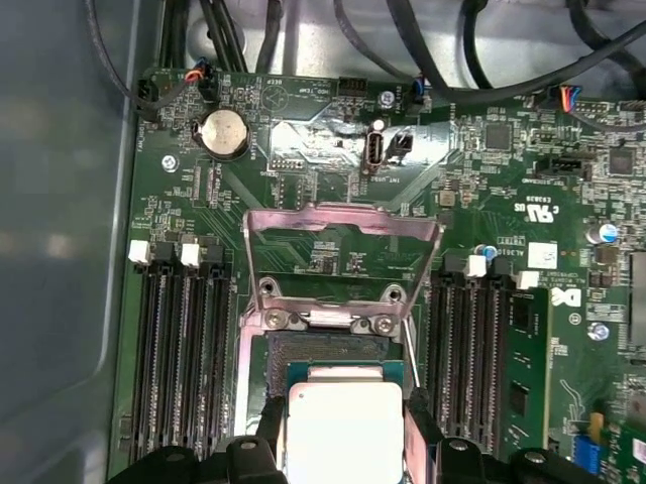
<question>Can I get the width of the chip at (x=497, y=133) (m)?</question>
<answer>I'd estimate 0.012 m.</answer>
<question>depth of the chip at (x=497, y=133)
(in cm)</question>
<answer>Close to 18.2 cm.</answer>
